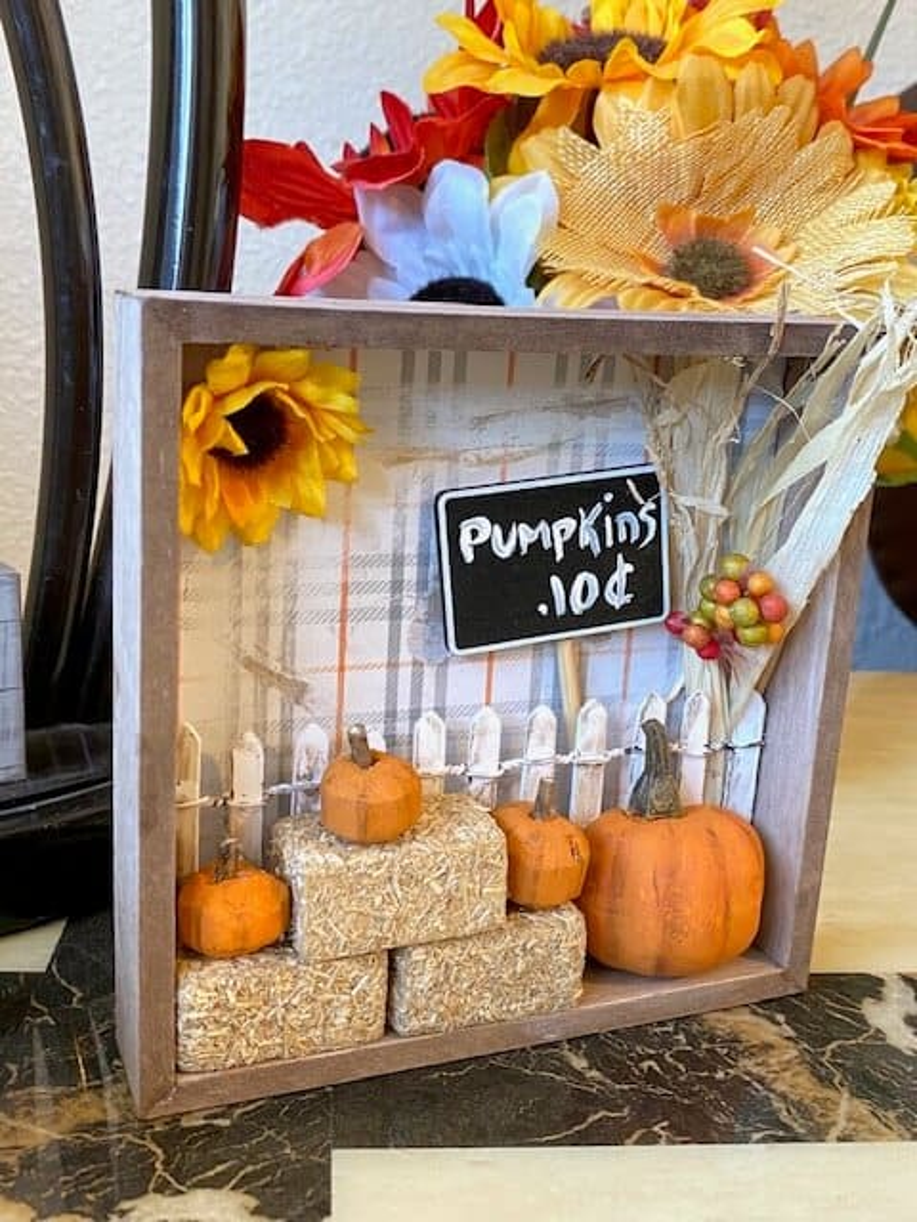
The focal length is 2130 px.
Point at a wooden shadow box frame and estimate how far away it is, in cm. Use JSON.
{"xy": [161, 642], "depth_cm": 54.3}
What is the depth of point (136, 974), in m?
0.56
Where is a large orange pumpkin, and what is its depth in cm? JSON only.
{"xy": [671, 879], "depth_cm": 61.5}
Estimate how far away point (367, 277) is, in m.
0.63
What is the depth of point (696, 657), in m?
0.64
